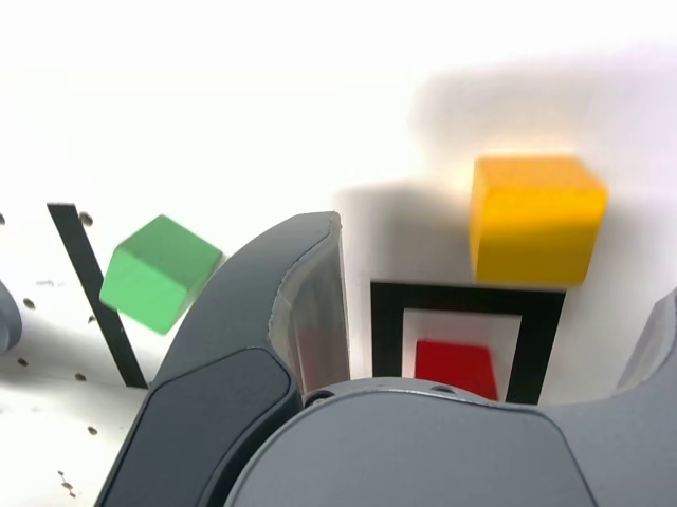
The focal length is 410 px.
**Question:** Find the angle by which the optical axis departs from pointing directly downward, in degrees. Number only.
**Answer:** 31

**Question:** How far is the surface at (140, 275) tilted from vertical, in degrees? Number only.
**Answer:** 89

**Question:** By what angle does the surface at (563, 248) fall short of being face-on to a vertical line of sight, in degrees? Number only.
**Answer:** 3

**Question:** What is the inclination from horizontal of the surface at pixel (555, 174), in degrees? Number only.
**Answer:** 89

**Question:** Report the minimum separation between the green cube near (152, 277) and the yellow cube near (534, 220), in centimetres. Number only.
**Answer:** 13.0

